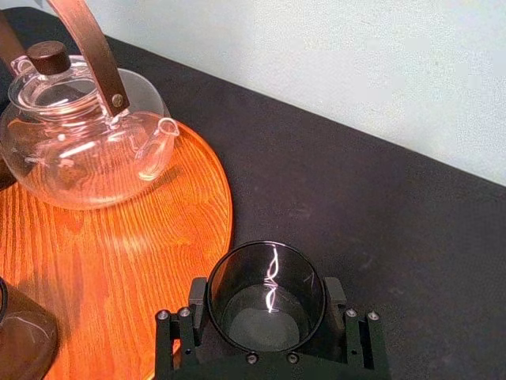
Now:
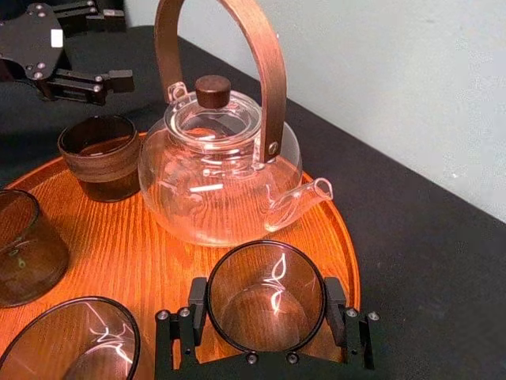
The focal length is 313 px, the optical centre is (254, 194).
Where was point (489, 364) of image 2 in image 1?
[342, 243]
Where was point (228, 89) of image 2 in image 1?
[62, 52]
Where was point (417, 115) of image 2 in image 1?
[275, 52]
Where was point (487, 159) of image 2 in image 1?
[336, 79]
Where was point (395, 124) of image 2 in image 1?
[262, 64]
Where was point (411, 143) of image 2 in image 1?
[279, 79]
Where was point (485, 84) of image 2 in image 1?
[315, 11]
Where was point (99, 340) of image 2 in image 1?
out of view
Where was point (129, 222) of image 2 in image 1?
[14, 207]
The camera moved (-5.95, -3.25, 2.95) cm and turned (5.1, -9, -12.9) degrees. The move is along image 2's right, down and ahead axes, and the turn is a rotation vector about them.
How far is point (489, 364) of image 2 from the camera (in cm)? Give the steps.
In image 1: (342, 243)
Lens distortion: small
With the camera's turn undone = (342, 243) rotated by (-5.1, 9, 12.9) degrees = (382, 301)
Disparity in x = 382 - 489 = -107 px
Pixels from centre = 382 - 254 = 128 px
Depth = (focal length * move right - pixels from centre * move ahead) / disparity = (313 * (-5.95) - 128 * 2.95) / (-107) = (-1862.35 - 377.6) / (-107) = -2239.95 / (-107) = 20.9 cm
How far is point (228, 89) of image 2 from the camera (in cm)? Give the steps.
In image 1: (62, 52)
Lens distortion: small
With the camera's turn undone = (62, 52) rotated by (-5.1, 9, 12.9) degrees = (158, 63)
Disparity in x = 158 - 228 = -70 px
Pixels from centre = 158 - 254 = -96 px
Depth = (focal length * move right - pixels from centre * move ahead) / disparity = (313 * (-5.95) - (-96) * 2.95) / (-70) = (-1862.35 - (-283.2)) / (-70) = -1579.15 / (-70) = 22.6 cm
